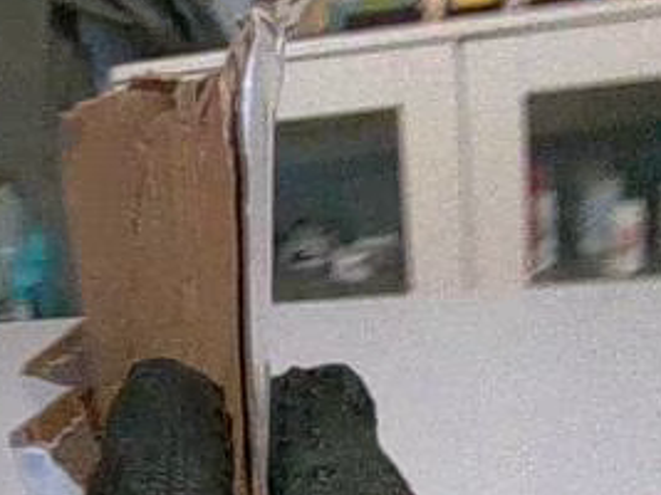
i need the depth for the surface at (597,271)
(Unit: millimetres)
Looks like 1129 mm.
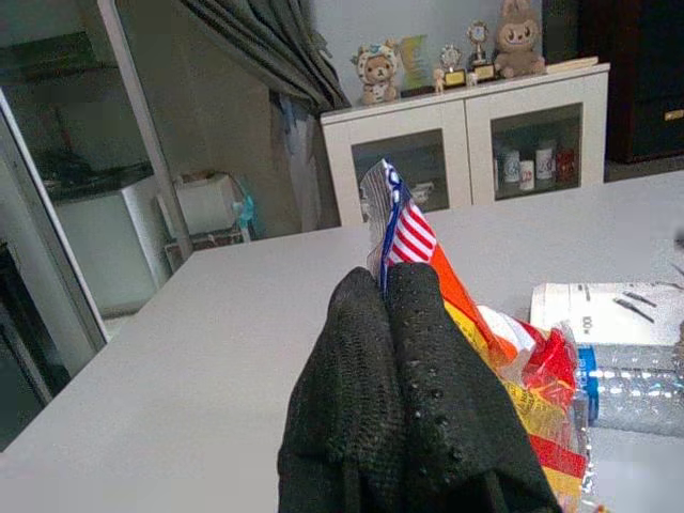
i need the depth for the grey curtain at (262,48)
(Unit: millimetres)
Looks like 1243 mm.
